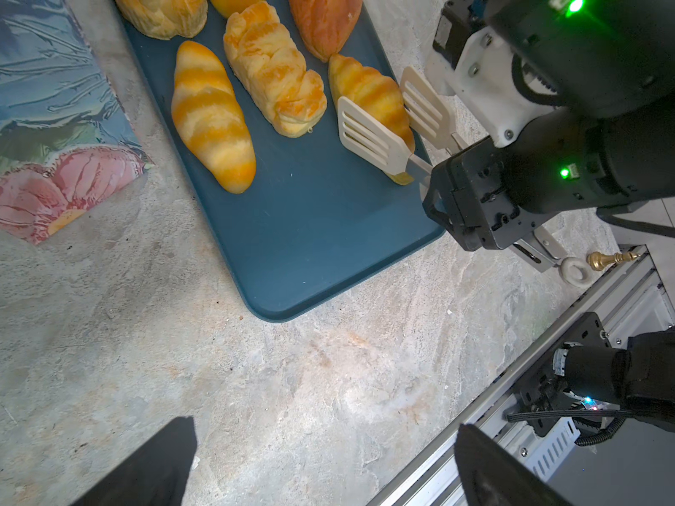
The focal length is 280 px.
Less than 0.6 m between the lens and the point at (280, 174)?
Yes
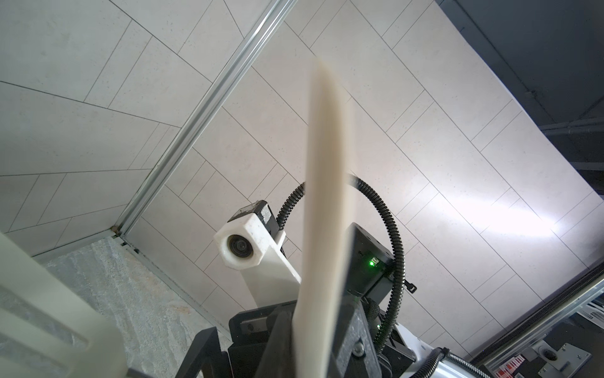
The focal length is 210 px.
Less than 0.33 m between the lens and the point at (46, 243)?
No
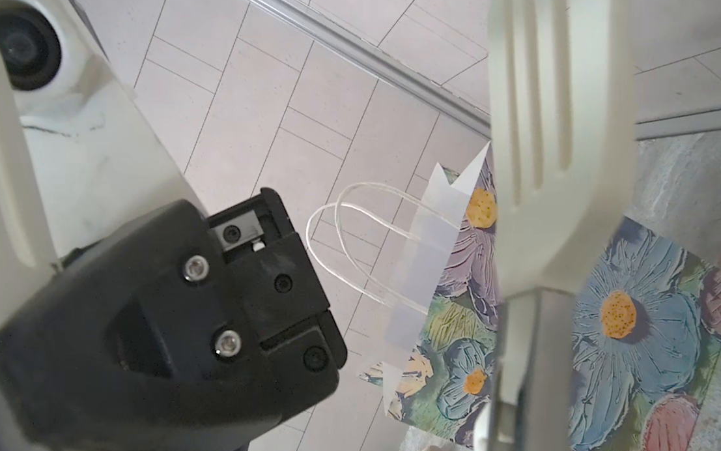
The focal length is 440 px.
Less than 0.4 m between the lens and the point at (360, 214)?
No
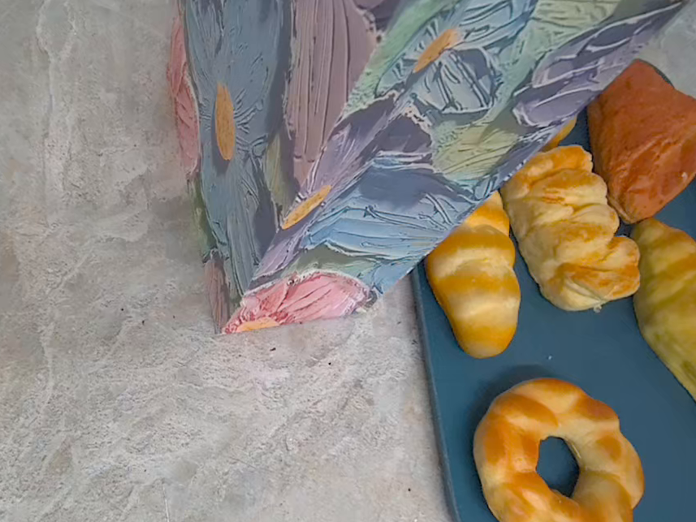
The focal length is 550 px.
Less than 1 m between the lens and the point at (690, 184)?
Yes
